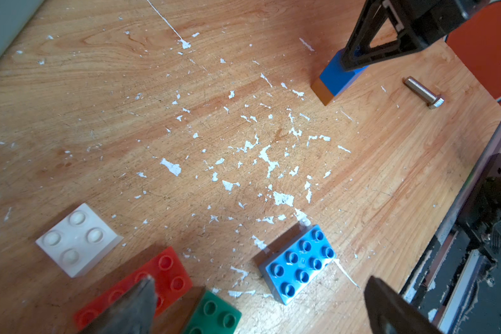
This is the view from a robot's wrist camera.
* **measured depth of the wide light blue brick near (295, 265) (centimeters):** 18
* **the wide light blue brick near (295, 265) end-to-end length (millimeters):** 65
